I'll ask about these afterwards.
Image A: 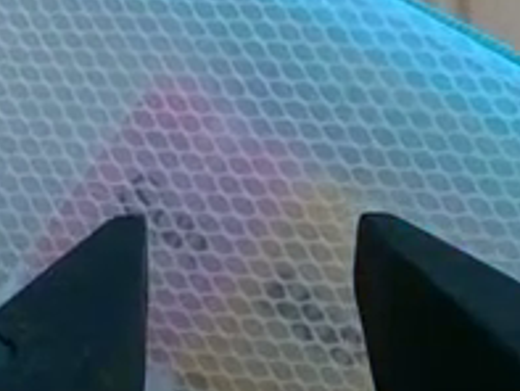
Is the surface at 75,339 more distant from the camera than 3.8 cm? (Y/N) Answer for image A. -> Y
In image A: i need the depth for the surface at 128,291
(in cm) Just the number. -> 8.3
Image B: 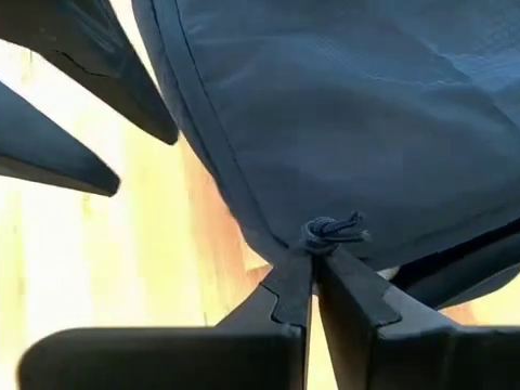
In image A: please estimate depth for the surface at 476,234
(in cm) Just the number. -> 15.9
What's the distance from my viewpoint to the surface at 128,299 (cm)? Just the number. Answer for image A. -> 8.3
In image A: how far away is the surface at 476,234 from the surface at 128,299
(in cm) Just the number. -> 9.2
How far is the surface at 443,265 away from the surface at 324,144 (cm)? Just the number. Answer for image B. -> 7.8
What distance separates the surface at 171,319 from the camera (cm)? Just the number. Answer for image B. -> 25.6
